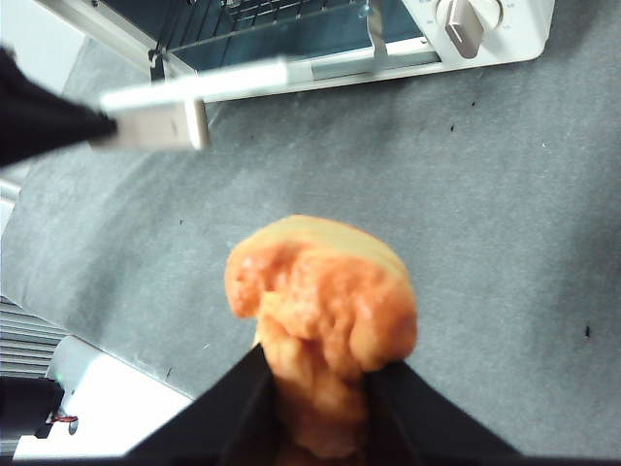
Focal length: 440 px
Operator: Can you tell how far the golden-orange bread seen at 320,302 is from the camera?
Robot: 8.7 cm
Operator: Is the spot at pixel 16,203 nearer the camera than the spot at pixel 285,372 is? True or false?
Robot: false
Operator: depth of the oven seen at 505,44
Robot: 26.8 cm
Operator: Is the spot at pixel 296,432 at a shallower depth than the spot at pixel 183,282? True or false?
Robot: true
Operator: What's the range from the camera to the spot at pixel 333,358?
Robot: 8.7 cm
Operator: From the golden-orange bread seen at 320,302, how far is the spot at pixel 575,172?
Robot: 24.3 cm
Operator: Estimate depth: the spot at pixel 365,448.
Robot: 9.6 cm
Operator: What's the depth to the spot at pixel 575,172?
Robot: 26.6 cm
